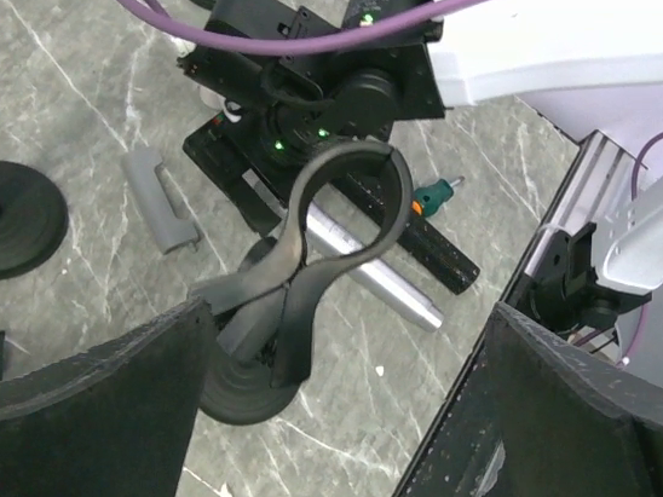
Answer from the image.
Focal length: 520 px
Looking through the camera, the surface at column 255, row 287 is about 19.1 cm away.
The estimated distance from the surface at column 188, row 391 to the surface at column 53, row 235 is 41.0 cm.
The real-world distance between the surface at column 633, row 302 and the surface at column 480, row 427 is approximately 19.3 cm.
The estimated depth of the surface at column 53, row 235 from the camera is 48.1 cm.
